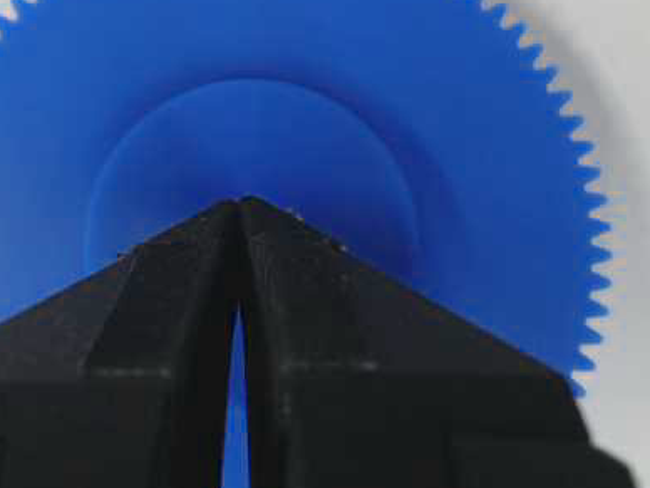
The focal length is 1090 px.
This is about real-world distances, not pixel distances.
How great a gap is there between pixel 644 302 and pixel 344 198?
0.050 meters

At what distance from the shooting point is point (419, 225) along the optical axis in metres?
0.171

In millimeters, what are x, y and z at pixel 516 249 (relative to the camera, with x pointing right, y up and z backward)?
(30, -1, -172)

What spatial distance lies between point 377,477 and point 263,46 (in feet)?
0.362

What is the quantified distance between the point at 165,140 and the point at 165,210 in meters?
0.011

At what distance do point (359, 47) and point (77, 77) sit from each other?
0.044 metres

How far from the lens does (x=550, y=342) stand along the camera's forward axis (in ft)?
0.568

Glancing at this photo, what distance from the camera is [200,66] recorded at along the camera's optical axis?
0.555 feet

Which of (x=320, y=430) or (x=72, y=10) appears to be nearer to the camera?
(x=320, y=430)

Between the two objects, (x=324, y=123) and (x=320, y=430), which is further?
(x=324, y=123)

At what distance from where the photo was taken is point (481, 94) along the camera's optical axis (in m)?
0.170

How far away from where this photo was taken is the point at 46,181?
0.557 feet

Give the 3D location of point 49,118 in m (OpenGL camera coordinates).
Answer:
(-0.044, 0.020, -0.169)

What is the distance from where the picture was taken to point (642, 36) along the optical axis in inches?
6.73

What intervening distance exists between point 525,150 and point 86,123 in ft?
0.225

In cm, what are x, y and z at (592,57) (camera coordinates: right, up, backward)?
(4.1, 2.9, -17.2)

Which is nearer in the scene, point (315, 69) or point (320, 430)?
point (320, 430)

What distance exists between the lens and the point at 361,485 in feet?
0.224

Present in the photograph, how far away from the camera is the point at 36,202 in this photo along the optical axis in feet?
0.558

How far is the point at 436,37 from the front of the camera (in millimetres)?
169

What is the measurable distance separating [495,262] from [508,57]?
3.2 centimetres
